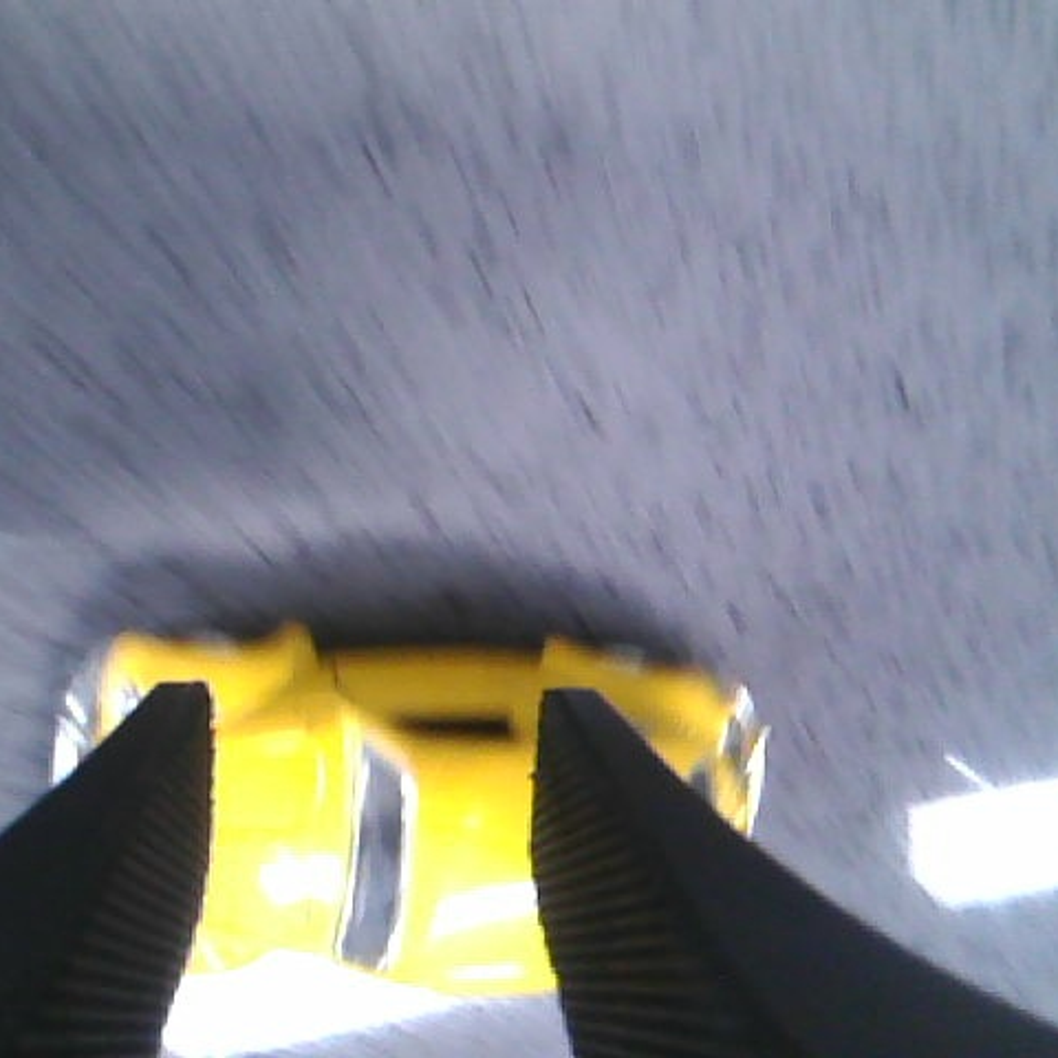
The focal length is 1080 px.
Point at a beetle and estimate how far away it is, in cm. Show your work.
Location: (428, 818)
Opposite edges: (398, 983), (414, 649)
Span in pixels = √((414 − 398)² + (983 − 649)²) = 334 px
Actual span ≈ 5.2 cm
Distance from the camera = focal length × actual span ÷ span in pixels = 1080 × 5.2 ÷ 334 = 16.8 cm
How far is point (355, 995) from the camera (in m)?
0.19
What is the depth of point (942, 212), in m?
0.21
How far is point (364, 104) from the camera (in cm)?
17.3
